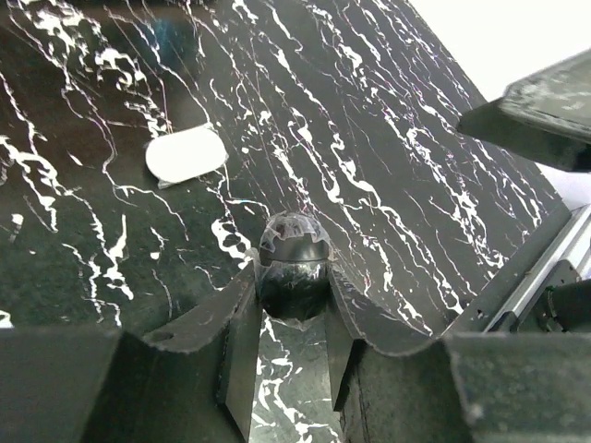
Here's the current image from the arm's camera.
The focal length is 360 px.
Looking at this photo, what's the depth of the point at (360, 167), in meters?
Looks like 0.412 m.
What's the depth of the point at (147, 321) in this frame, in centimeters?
The point at (147, 321) sits about 24.8 cm away.
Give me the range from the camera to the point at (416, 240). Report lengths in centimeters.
40.3 cm from the camera.
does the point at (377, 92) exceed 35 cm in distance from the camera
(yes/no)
yes
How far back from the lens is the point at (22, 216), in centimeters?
24.0 cm from the camera.
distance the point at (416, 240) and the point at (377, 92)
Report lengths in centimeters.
The distance is about 21.9 cm.
